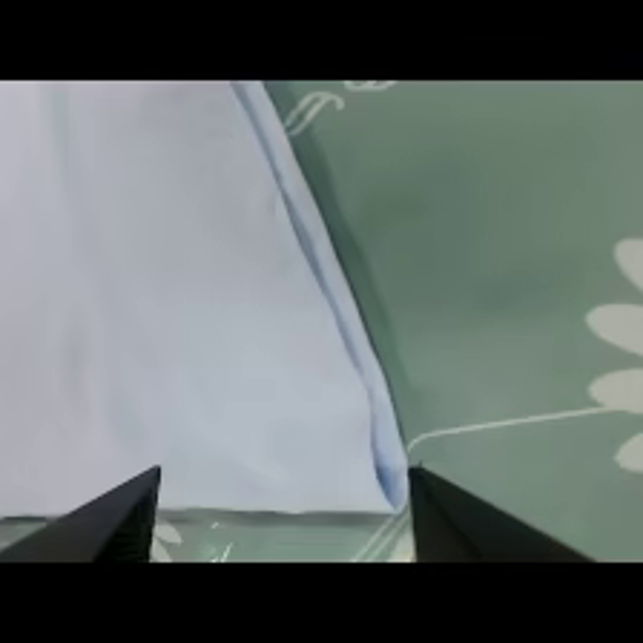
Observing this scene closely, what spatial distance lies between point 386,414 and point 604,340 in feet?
0.263

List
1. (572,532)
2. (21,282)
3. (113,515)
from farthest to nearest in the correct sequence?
(21,282) > (572,532) > (113,515)

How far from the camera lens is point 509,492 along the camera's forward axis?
0.753ft

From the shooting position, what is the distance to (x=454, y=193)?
0.207 metres

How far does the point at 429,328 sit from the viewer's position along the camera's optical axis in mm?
227

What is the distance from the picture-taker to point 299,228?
24.0 centimetres

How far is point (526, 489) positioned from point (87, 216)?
0.216 meters

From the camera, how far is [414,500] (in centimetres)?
18.9

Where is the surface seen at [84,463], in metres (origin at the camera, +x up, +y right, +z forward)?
(-0.059, -0.107, 0.363)

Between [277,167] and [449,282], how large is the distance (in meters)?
0.075

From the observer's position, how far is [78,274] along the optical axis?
31.5 cm

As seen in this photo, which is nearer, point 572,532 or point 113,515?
point 113,515

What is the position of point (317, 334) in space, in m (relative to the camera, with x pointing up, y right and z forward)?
(0.009, 0.015, 0.251)

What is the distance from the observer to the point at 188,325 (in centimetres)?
28.6

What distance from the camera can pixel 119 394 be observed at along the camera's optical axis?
0.329 meters

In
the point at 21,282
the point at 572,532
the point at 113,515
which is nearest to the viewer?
the point at 113,515

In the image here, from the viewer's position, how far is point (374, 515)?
0.868 ft

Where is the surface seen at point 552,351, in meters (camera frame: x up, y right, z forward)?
(0.002, 0.086, 0.206)

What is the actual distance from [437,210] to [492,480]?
9.6 cm

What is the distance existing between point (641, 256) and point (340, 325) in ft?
0.329

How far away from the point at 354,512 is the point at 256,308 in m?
0.093

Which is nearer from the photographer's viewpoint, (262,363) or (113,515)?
(113,515)
